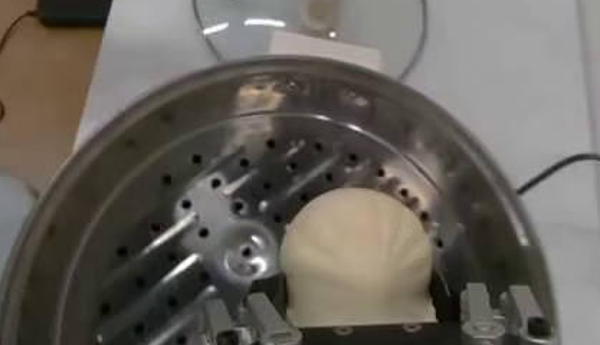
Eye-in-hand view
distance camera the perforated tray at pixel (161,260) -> Close to 31.8 cm.
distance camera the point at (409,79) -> Close to 53.5 cm.
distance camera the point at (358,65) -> Close to 31.7 cm.
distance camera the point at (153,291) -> Close to 31.1 cm.
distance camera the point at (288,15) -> Close to 53.5 cm.
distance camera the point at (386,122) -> Close to 33.1 cm.
